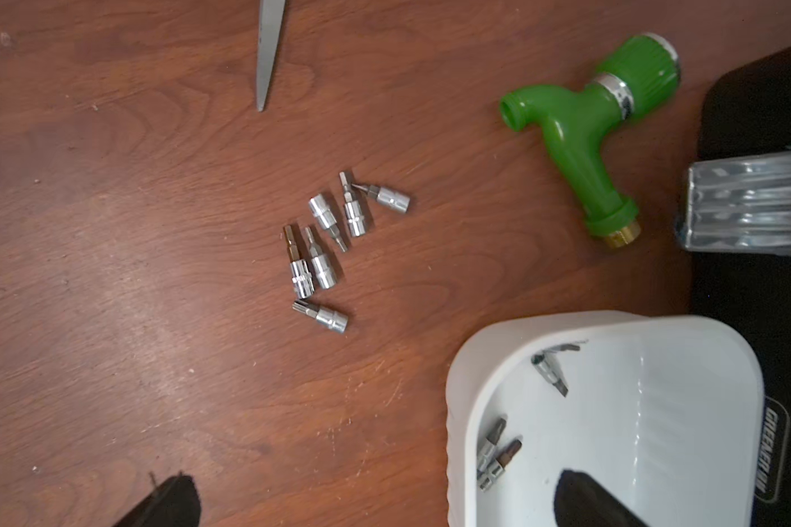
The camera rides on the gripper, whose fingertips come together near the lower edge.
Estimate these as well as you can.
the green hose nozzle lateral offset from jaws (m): right: 0.132
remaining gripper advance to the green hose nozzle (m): 0.158
